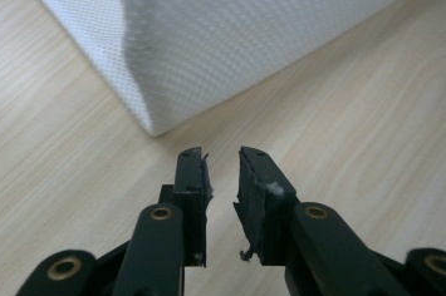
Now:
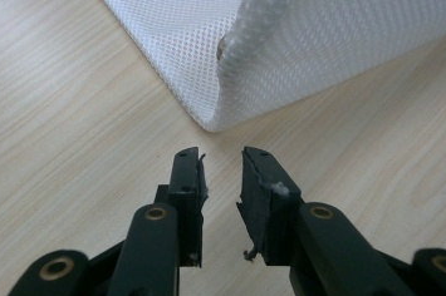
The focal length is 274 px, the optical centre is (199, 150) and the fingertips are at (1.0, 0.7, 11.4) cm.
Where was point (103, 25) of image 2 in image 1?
[52, 35]
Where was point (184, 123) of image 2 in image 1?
[133, 131]
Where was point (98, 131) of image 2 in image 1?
[48, 145]
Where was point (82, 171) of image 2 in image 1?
[32, 188]
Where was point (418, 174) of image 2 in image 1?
[364, 163]
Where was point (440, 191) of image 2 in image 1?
[384, 178]
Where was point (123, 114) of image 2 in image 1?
[73, 126]
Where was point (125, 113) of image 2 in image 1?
[74, 125]
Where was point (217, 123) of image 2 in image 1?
[155, 125]
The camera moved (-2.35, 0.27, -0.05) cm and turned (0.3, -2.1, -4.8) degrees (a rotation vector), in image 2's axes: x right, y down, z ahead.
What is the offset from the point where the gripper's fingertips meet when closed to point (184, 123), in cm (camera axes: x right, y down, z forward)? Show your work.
In image 1: (133, 131)
Lens distortion: small
Corrected for the turn = (133, 131) rotated by (-0.3, 2.1, 4.8) degrees = (145, 128)
Parallax in x = 145 − 184 = -39 px
Pixels from centre = 145 − 199 = -54 px
Depth = (focal length × move right − pixels from centre × move ahead) ÷ parallax = (274 × (-2.35) − (-54) × (-0.05)) ÷ (-39) = (-643.9 − 2.7) ÷ (-39) = -646.6 ÷ (-39) = 16.6 cm
Right of the camera = (x − centre x) × depth ÷ focal length = (184 − 199) × 16.6 ÷ 274 = -0.9 cm
Down from the camera = (y − centre y) × depth ÷ focal length = (123 − 150) × 16.6 ÷ 274 = -1.6 cm
From the fingertips = (right, down, depth) − fingertips = (-0.9, -1.6, 16.6) − (1.0, 0.7, 11.4) = (-1.9, -2.3, 5.2) cm
Between the fingers? no
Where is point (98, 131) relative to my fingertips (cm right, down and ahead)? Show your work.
In image 1: (48, 145)
Lens distortion: small
Corrected for the turn = (48, 145) rotated by (-0.3, 2.1, 4.8) degrees = (62, 135)
Parallax in x = 62 − 98 = -36 px
Pixels from centre = 62 − 199 = -137 px
Depth = (focal length × move right − pixels from centre × move ahead) ÷ parallax = (274 × (-2.35) − (-137) × (-0.05)) ÷ (-36) = (-643.9 − 6.85) ÷ (-36) = -650.75 ÷ (-36) = 18.1 cm
Right of the camera = (x − centre x) × depth ÷ focal length = (98 − 199) × 18.1 ÷ 274 = -6.7 cm
Down from the camera = (y − centre y) × depth ÷ focal length = (131 − 150) × 18.1 ÷ 274 = -1.3 cm
From the fingertips = (right, down, depth) − fingertips = (-6.7, -1.3, 18.1) − (1.0, 0.7, 11.4) = (-7.7, -2.0, 6.7) cm
Between the fingers? no
